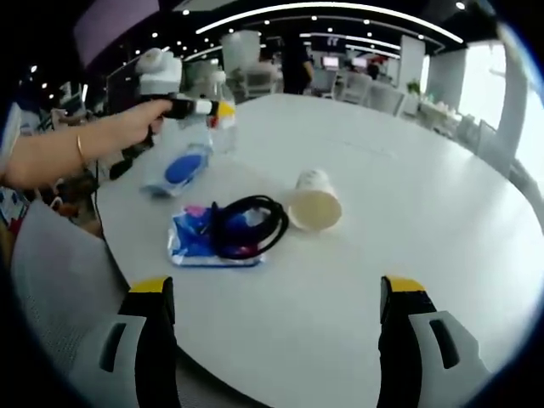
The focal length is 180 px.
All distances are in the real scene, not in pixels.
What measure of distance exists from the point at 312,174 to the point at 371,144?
330 millimetres

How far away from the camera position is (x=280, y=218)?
245 mm

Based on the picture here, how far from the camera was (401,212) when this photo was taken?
0.265 metres

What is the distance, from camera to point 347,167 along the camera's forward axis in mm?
368

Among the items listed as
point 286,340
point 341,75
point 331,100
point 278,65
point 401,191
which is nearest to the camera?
point 286,340

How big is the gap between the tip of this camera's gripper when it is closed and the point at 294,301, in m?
0.077

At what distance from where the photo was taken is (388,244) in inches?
8.76

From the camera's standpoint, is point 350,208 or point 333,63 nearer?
point 350,208

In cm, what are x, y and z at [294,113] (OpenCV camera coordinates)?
(7.7, -35.3, 66.4)

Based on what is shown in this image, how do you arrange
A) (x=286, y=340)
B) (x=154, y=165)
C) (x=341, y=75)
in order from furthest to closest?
(x=341, y=75) → (x=154, y=165) → (x=286, y=340)

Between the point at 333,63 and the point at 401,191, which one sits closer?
the point at 401,191

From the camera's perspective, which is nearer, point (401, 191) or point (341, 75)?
point (401, 191)

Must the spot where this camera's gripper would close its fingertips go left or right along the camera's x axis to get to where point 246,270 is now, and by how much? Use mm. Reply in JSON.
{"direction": "left", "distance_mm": 47}

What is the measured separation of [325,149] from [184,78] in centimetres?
558.5

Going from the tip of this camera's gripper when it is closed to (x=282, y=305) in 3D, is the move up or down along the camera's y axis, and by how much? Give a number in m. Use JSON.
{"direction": "down", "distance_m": 0.060}

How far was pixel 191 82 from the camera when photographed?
3.980 metres

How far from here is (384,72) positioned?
132.92 inches

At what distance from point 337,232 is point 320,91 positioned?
2.329m

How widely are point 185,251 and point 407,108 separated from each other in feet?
14.423

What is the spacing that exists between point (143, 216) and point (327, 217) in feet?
1.070

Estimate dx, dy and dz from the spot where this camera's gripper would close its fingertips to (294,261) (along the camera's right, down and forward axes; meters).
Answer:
(0.013, 0.020, 0.089)

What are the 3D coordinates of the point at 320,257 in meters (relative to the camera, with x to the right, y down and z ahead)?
(0.058, 0.073, 0.218)

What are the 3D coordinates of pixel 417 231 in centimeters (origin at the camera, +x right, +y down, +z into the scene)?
(24.0, 5.2, 23.1)

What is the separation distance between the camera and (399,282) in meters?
0.080

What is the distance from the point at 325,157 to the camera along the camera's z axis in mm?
398

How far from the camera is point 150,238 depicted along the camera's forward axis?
9.50 inches

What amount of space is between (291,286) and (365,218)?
6.27 inches
